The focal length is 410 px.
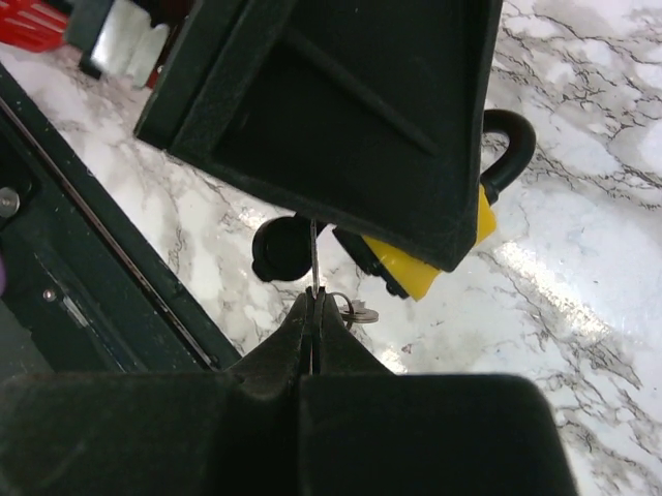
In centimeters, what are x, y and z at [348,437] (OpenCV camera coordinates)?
(0.1, 1.4, 3.1)

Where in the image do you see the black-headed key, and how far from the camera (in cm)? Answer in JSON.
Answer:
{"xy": [281, 248], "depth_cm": 13.6}

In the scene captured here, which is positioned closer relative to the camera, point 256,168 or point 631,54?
point 256,168

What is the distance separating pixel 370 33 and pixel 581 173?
0.866 ft

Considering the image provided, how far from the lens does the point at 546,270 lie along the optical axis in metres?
0.28

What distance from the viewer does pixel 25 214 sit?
39.4 cm

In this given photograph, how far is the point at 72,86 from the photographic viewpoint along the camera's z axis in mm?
380

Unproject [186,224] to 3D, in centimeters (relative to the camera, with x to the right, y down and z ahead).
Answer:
(-12.7, -2.2, 35.1)

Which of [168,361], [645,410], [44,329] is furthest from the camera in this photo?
[44,329]

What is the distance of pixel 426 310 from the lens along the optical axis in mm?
301

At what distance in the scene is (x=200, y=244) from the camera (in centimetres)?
34.8

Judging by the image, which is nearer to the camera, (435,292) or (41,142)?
(435,292)

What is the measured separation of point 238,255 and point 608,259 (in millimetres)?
274

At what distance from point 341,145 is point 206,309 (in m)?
0.30

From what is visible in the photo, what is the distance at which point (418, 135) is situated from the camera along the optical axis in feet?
0.27

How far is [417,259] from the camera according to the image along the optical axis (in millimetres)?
112

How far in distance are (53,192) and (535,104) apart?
1.404ft

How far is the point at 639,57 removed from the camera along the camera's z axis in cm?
26.6
